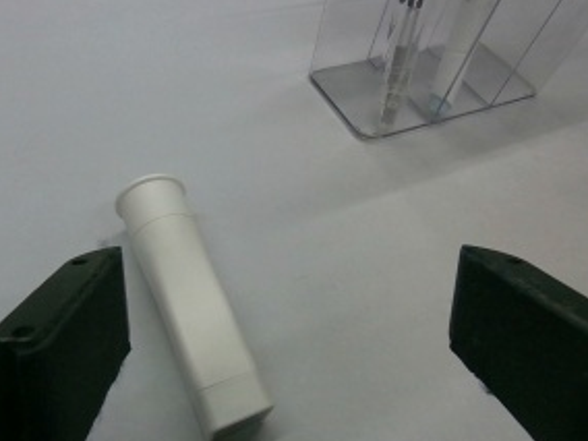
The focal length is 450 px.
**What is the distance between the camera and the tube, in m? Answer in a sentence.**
Measured from the camera, the tube is 0.14 meters away.

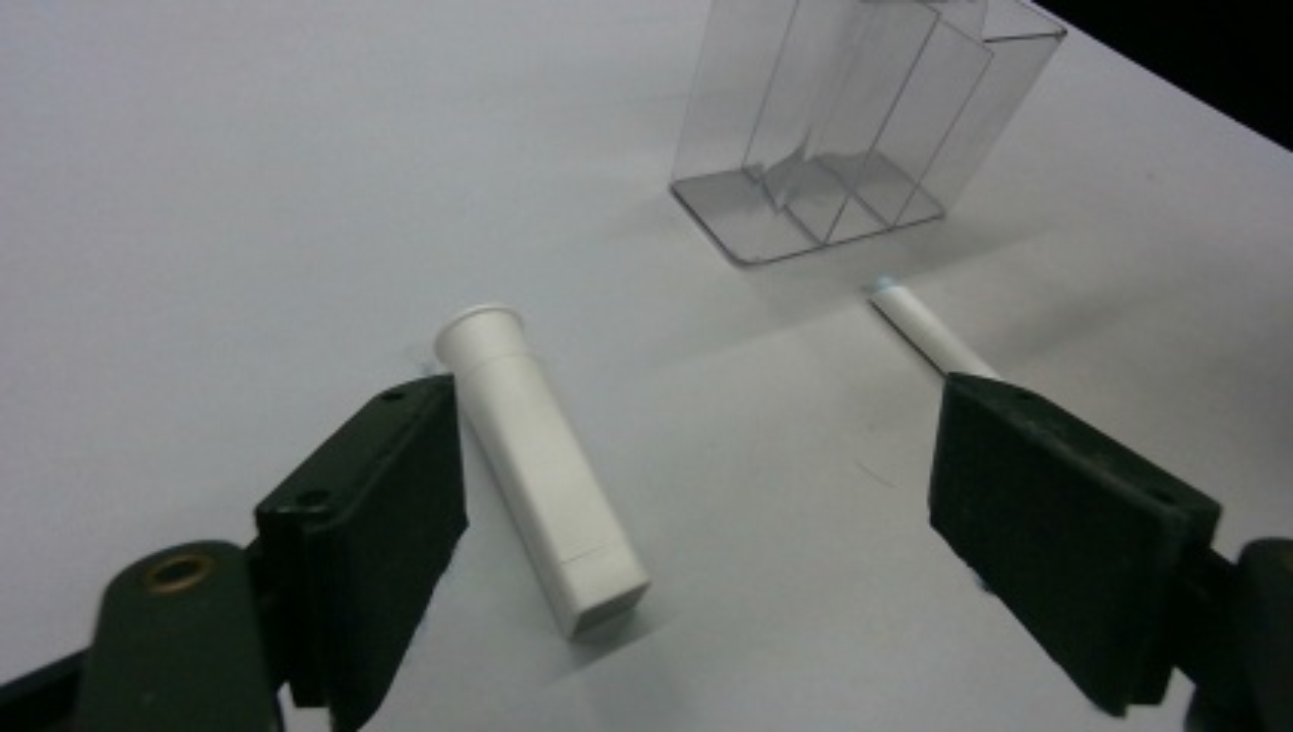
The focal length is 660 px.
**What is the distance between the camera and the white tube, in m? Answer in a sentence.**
Measured from the camera, the white tube is 0.16 meters away.

